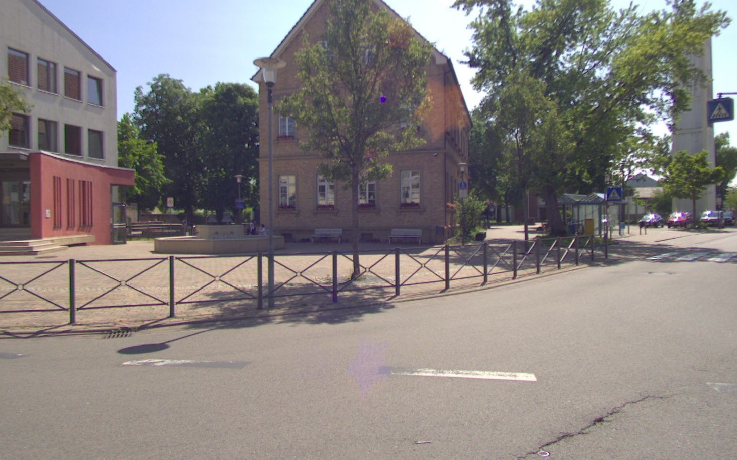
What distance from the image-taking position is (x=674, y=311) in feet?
28.4

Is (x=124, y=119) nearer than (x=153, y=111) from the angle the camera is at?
Yes

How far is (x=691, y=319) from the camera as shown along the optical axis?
7.85m

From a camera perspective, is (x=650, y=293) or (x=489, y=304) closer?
(x=489, y=304)

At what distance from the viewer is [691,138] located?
2829 inches

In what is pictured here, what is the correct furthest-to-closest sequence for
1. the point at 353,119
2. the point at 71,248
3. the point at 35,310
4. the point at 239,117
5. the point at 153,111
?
the point at 153,111 > the point at 239,117 > the point at 71,248 > the point at 353,119 > the point at 35,310

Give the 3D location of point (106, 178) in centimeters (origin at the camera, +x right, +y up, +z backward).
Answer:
(-1527, 291, -2872)

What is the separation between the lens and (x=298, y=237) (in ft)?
98.0

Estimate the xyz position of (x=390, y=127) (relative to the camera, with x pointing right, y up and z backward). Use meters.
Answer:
(0.53, 2.51, -12.62)

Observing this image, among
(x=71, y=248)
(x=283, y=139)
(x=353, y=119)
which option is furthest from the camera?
(x=283, y=139)

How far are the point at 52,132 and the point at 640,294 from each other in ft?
99.5

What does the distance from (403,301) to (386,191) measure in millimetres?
18480

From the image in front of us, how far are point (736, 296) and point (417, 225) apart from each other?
18.4 metres

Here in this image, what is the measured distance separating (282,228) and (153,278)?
16.7m

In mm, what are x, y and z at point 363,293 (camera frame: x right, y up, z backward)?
(-108, -1355, -11202)

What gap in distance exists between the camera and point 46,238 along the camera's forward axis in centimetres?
2264

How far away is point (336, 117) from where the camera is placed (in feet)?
46.5

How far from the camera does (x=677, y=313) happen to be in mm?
8486

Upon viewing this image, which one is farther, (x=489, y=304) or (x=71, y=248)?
(x=71, y=248)

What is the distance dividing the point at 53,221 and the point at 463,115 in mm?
29796

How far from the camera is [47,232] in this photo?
2288 cm

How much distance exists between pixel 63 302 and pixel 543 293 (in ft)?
32.7

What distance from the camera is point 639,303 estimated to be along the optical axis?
9417 millimetres
